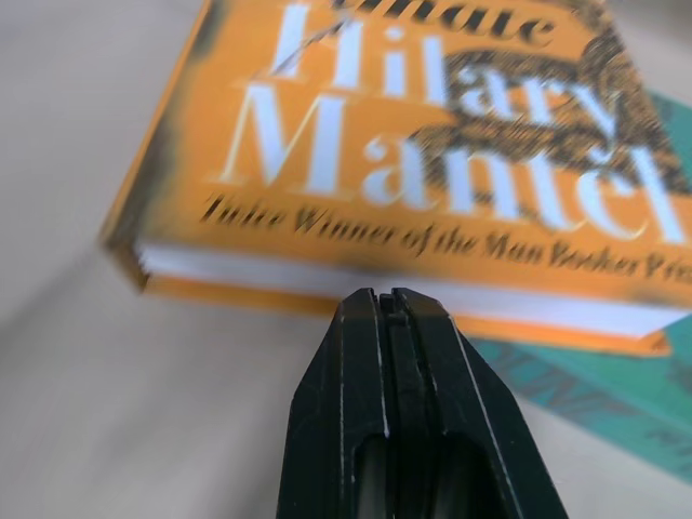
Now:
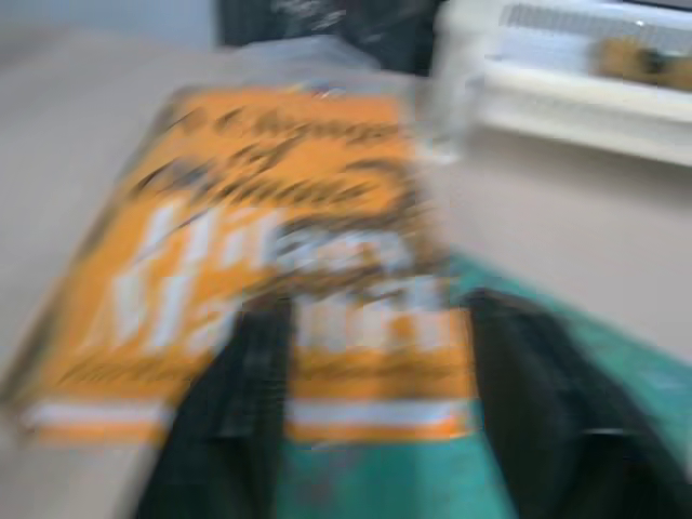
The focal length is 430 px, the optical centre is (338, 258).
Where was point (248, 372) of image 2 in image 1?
on the gripper
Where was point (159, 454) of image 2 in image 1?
on the gripper
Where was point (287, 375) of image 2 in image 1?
on the gripper
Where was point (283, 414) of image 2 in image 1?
on the gripper
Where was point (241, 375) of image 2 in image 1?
on the gripper
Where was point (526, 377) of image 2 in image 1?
on the gripper
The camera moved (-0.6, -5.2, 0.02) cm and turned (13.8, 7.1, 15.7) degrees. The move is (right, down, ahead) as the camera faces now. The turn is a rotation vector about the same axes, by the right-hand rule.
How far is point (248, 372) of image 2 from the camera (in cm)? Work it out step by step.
In image 1: it moves with the camera, so can't triangulate
Depth by eye ≈ 7.0 cm
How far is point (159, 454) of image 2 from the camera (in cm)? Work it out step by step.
In image 1: it moves with the camera, so can't triangulate
Depth by eye ≈ 6.1 cm
